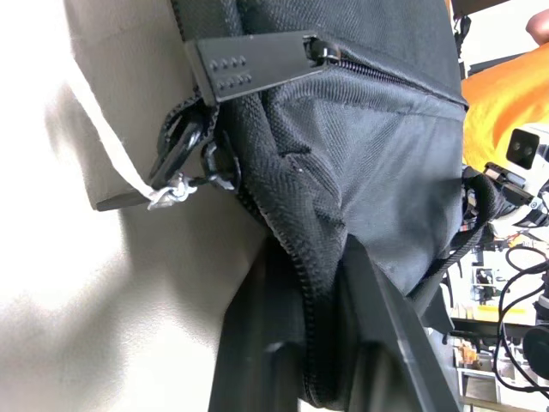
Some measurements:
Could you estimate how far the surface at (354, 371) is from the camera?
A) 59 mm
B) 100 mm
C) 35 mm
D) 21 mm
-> A
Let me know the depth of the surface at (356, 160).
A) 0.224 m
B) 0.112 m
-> B
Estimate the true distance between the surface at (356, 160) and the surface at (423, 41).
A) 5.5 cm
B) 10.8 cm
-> B
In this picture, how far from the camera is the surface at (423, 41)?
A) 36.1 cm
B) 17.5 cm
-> B
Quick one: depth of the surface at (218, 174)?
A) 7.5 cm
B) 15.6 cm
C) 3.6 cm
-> A
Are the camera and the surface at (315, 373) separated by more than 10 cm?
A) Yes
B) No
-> B
